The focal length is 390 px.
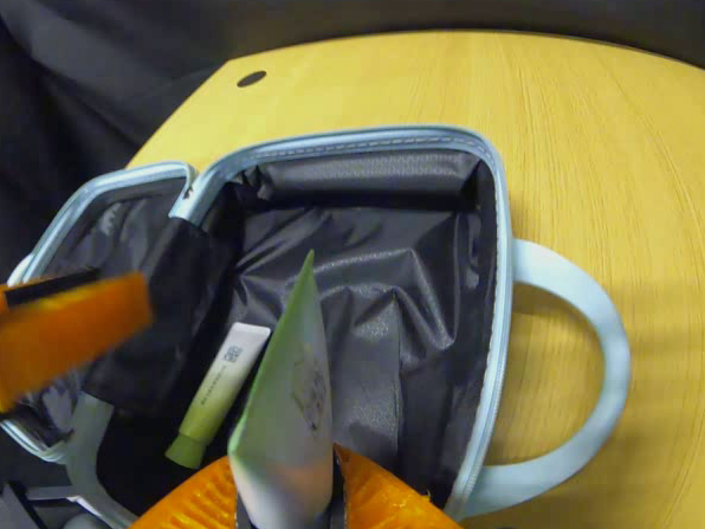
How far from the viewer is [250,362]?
25.5 centimetres

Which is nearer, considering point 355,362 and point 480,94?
point 355,362

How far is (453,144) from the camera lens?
245mm

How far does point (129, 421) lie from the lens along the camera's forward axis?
20.0 cm

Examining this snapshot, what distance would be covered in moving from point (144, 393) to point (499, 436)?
0.774ft

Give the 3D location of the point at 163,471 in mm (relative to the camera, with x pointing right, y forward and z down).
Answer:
(-131, 210, 171)

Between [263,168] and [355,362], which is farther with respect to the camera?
[263,168]

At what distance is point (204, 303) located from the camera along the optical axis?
10.87 inches

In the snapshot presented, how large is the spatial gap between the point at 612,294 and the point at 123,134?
2.873 ft

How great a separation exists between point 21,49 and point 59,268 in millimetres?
657

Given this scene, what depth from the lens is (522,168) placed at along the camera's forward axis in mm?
310

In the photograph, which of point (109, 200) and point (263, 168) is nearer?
point (263, 168)

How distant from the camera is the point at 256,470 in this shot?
0.223 ft

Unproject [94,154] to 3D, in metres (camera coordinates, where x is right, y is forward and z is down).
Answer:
(-0.562, 0.668, -0.295)

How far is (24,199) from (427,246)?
917mm

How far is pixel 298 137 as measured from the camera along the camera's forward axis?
27.2cm

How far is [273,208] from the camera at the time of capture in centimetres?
33.3

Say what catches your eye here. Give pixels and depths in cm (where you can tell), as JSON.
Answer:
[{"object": "small tube", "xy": [218, 379], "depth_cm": 24.6}, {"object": "open suitcase", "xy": [356, 205], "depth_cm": 31.4}, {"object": "green tube", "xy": [285, 418]}]
